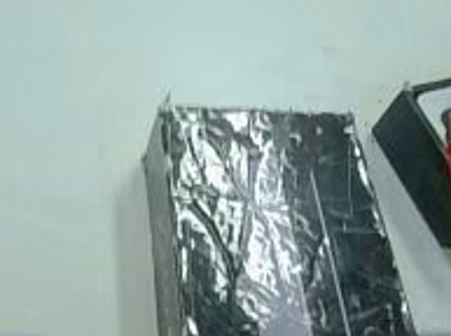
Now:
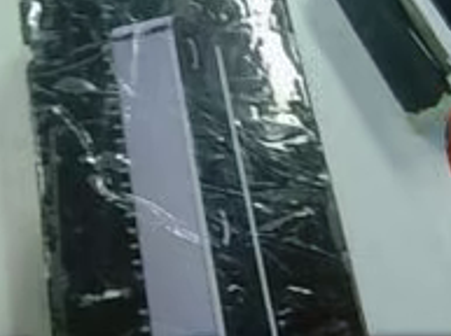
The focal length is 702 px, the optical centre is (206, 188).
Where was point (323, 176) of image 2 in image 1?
[396, 281]
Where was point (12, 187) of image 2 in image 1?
[127, 274]
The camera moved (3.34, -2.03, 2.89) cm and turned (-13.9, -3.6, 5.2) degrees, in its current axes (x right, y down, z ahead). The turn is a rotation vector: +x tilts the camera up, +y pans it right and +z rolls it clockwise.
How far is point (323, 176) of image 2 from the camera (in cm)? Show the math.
Match in image 1: (396, 281)
Lens distortion: small
Corrected for the turn = (396, 281) rotated by (13.9, 3.6, -5.2) degrees = (444, 90)
Parallax in x = 444 − 323 = 121 px
Pixels from centre = 444 − 206 = 238 px
Depth = (focal length × move right − pixels from centre × move ahead) ÷ parallax = (702 × 3.34 − 238 × 2.89) ÷ 121 = (2344.68 − 687.82) ÷ 121 = 1656.86 ÷ 121 = 13.7 cm
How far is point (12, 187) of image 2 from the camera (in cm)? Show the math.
Match in image 1: (127, 274)
Lens distortion: small
Corrected for the turn = (127, 274) rotated by (13.9, 3.6, -5.2) degrees = (172, 108)
Parallax in x = 172 − 12 = 160 px
Pixels from centre = 172 − 206 = -34 px
Depth = (focal length × move right − pixels from centre × move ahead) ÷ parallax = (702 × 3.34 − (-34) × 2.89) ÷ 160 = (2344.68 − (-98.26)) ÷ 160 = 2442.94 ÷ 160 = 15.3 cm
